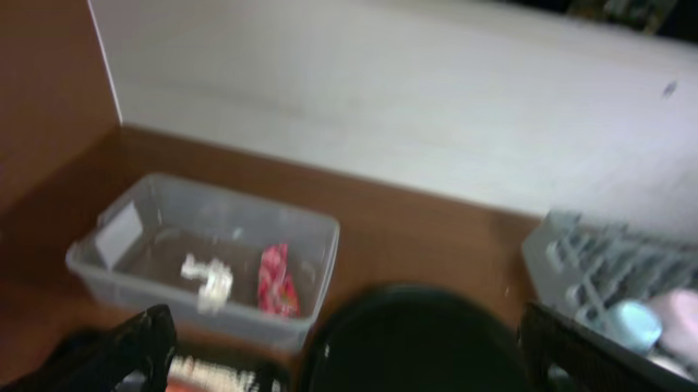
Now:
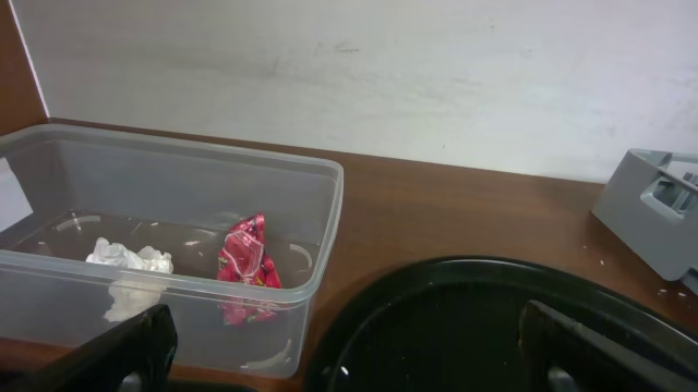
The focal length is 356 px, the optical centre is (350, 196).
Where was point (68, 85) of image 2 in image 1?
[139, 100]
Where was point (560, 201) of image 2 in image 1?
[500, 235]
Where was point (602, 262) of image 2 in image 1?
[507, 290]
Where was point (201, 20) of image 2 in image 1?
[247, 70]
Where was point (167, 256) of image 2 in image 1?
[228, 269]
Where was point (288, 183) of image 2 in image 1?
[305, 229]
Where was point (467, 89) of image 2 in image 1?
[446, 143]
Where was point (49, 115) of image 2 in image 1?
[122, 119]
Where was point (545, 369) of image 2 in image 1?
on the gripper
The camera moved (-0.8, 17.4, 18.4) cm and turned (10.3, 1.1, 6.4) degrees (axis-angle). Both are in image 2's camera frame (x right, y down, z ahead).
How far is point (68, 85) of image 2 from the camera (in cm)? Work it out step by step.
In image 1: (139, 100)
Lens distortion: small
With the camera's turn undone = (139, 100) rotated by (-10.3, -1.1, -6.4) degrees = (129, 189)
Shift in y = 189 - 85 = 104 px
Pixels from centre = 189 - 196 = -7 px
Depth = (focal length * move down - pixels from centre * move ahead) / shift = (356 * 17.4 - (-7) * 18.4) / 104 = (6194.4 - (-128.8)) / 104 = 6323.2 / 104 = 60.8 cm
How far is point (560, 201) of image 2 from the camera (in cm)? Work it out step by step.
In image 1: (500, 235)
Lens distortion: small
With the camera's turn undone = (500, 235) rotated by (-10.3, -1.1, -6.4) degrees = (504, 284)
Shift in y = 284 - 201 = 83 px
Pixels from centre = 284 - 196 = 88 px
Depth = (focal length * move down - pixels from centre * move ahead) / shift = (356 * 17.4 - 88 * 18.4) / 83 = (6194.4 - 1619.2) / 83 = 4575.2 / 83 = 55.1 cm
